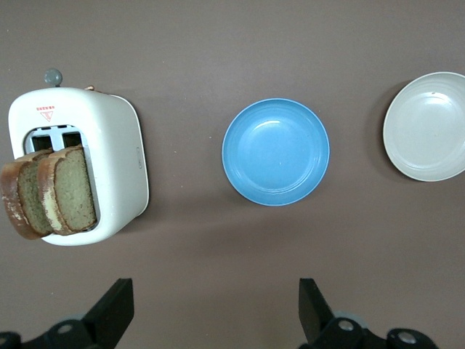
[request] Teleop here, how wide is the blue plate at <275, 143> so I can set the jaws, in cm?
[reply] 19.8 centimeters
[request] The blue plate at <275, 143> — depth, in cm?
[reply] 53.2 centimeters
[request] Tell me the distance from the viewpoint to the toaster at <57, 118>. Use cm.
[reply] 37.1 centimeters
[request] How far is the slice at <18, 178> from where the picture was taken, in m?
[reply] 0.318 meters
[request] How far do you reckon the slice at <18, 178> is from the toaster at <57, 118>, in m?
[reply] 0.097 meters
